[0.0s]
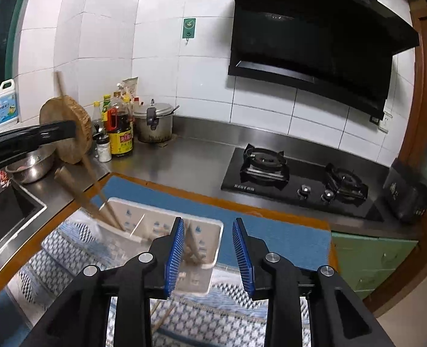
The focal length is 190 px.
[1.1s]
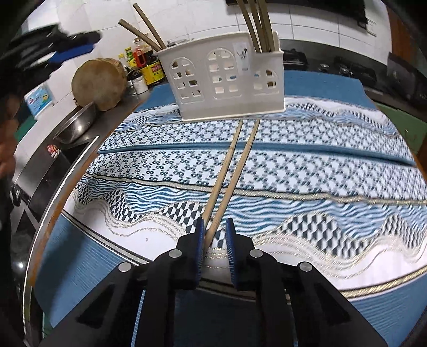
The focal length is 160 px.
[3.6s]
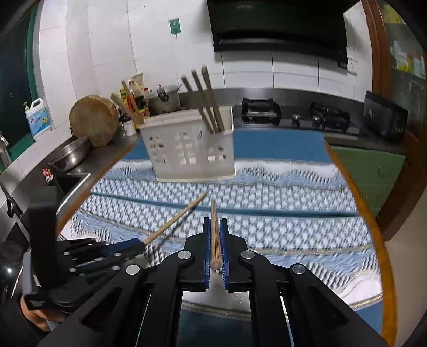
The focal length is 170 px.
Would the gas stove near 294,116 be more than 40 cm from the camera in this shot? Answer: Yes.
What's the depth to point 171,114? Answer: The distance from the camera to point 171,114 is 34.9 cm.
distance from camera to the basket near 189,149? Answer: Seen from the camera, the basket near 189,149 lies at a depth of 32.6 cm.
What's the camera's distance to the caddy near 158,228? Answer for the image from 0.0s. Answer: Seen from the camera, the caddy near 158,228 lies at a depth of 29.3 cm.
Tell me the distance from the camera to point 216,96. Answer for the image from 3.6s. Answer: Point 216,96 sits 104.4 cm from the camera.
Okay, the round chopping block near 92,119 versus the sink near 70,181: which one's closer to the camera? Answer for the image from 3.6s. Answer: Comparing the round chopping block near 92,119 and the sink near 70,181, the smaller distance from the camera belongs to the sink.
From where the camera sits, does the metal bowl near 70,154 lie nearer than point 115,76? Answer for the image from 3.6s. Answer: Yes.
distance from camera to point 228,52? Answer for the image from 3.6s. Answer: Point 228,52 is at a depth of 86.8 cm.
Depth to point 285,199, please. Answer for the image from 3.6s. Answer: The distance between the lens and point 285,199 is 28.7 cm.
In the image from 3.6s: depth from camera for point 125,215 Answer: Relative to the camera, point 125,215 sits at a depth of 30.7 cm.
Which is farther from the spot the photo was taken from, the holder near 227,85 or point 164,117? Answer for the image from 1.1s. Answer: Measured from the camera, the farther of the holder near 227,85 and point 164,117 is point 164,117.
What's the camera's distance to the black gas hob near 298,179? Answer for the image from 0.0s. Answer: The picture puts the black gas hob near 298,179 at a depth of 76.9 cm.
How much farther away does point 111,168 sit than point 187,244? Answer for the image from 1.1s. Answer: How much farther point 111,168 is than point 187,244 from the camera: 17.3 cm.
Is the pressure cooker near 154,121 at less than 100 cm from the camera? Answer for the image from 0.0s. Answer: Yes.
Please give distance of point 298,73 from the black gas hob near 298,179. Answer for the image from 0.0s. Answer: From point 298,73 to the black gas hob near 298,179 it is 51.7 cm.
